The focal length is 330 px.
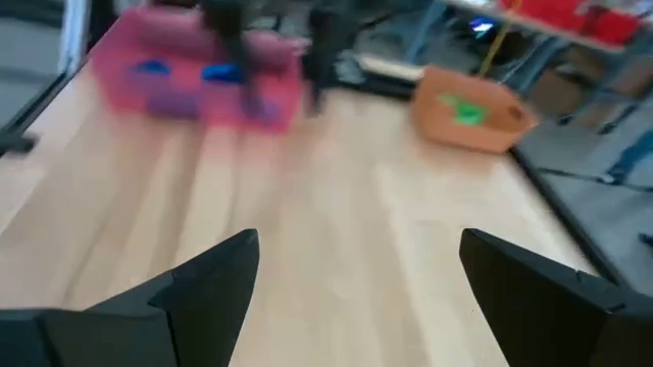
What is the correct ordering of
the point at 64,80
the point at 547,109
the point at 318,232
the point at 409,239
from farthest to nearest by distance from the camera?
the point at 547,109 → the point at 64,80 → the point at 409,239 → the point at 318,232

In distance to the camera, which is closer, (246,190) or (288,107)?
(246,190)

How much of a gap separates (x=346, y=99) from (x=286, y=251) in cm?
34.9

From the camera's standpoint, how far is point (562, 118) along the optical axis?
304.0 centimetres

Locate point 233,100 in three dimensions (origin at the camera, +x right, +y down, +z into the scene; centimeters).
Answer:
(-12.1, -10.8, 41.9)

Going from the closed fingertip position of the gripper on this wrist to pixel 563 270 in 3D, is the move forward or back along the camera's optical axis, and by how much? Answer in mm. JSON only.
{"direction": "back", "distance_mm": 36}

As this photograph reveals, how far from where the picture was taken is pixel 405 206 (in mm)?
433

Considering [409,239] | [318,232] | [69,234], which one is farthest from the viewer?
[409,239]

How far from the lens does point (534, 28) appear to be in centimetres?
223.4

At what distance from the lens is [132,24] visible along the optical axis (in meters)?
0.465

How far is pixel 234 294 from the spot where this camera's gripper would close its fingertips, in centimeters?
4.4

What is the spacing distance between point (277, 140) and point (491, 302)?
39.9 cm

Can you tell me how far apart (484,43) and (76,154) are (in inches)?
162.15

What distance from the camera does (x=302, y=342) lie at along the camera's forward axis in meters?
0.276

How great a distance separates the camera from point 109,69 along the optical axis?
1.213ft

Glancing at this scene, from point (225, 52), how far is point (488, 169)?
0.473 meters

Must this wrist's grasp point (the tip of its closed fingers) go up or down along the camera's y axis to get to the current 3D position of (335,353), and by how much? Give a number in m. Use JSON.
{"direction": "down", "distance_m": 0.124}

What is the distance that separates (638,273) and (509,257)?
8.085 ft

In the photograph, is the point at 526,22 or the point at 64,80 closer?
the point at 64,80

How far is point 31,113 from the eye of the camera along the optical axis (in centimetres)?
36.9

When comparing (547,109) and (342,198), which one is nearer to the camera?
(342,198)

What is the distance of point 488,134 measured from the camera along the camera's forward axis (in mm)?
562

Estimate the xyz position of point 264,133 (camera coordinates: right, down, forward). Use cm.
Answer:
(-8.9, -7.3, 46.2)

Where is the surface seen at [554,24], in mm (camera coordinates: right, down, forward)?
(1584, -1121, 2287)

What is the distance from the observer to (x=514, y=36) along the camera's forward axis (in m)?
3.232

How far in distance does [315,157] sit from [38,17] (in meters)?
0.469

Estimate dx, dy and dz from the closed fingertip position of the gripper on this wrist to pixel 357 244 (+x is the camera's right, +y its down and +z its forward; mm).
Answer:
(22, 47, 258)
